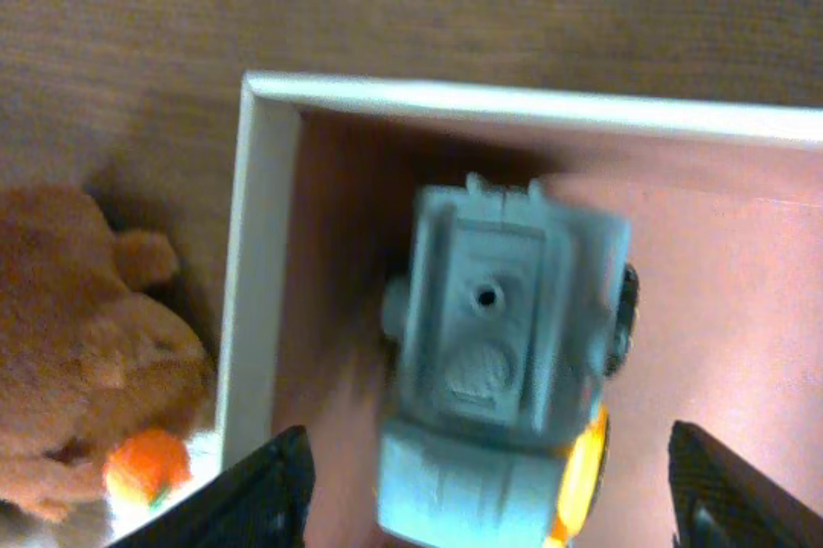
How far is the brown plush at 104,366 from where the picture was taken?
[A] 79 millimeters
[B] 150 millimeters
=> B
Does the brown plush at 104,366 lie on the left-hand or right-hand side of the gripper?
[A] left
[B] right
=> A
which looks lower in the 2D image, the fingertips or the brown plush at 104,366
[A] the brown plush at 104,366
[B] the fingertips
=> B
